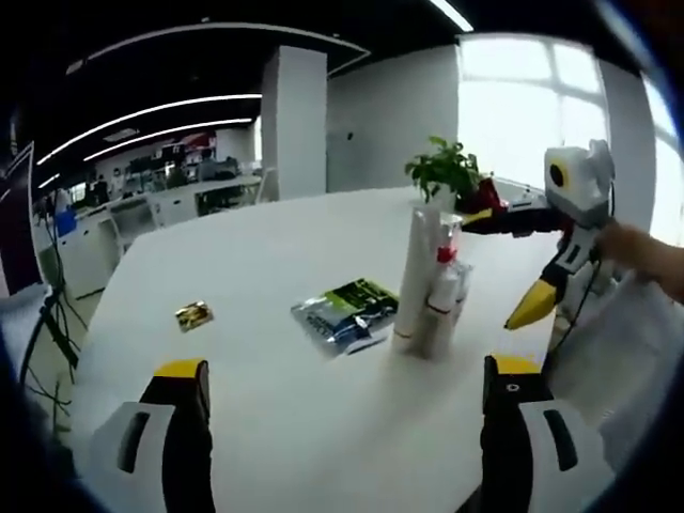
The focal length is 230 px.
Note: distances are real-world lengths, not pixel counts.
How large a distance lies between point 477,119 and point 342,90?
2.266 meters

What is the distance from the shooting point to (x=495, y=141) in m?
1.734

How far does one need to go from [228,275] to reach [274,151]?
2598 millimetres

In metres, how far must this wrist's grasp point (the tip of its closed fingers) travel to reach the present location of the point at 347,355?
0.161

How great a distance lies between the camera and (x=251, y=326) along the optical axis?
0.306 m

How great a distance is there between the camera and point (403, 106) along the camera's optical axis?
2.370 meters

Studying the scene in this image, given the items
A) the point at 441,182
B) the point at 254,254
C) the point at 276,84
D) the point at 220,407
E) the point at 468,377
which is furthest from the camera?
the point at 276,84

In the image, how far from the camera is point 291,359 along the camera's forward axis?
0.258 meters

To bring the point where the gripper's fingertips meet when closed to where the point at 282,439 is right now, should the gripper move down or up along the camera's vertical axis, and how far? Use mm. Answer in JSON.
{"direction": "down", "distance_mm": 127}

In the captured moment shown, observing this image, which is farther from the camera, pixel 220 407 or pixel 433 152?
pixel 433 152

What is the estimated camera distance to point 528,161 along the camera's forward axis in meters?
1.534

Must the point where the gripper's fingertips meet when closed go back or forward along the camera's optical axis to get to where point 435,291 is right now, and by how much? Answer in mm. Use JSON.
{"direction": "forward", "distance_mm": 98}

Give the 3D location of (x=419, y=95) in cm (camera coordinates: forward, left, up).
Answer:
(214.9, -88.8, 196.2)

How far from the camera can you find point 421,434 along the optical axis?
0.164 meters

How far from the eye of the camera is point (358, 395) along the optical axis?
0.213m

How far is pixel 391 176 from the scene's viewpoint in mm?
2875

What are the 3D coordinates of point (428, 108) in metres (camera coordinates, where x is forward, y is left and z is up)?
(2.149, -0.967, 1.760)

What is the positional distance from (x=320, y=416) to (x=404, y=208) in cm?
90.8

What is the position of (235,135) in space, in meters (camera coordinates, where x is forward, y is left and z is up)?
(4.473, 2.707, 2.959)

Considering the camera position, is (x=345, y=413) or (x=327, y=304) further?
(x=327, y=304)

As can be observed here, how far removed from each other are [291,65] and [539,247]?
311.3 centimetres

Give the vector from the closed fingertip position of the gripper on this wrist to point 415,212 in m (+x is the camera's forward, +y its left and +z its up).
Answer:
(0.068, -0.063, 0.090)

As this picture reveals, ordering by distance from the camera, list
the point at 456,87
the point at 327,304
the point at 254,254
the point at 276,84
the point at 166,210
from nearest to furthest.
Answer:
the point at 327,304 → the point at 254,254 → the point at 166,210 → the point at 456,87 → the point at 276,84

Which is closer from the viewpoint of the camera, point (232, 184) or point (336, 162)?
point (232, 184)

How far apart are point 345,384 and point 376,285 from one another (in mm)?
214

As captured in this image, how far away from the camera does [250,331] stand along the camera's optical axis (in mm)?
297

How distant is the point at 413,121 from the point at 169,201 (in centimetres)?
286.5
